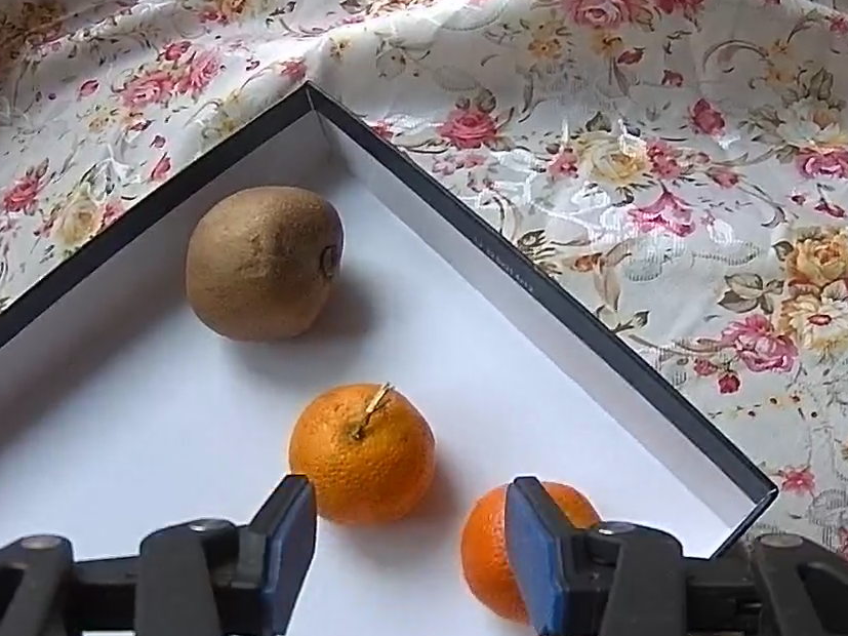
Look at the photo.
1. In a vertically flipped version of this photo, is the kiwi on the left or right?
left
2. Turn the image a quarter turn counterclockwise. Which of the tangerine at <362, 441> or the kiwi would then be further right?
the tangerine
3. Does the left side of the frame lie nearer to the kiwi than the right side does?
yes
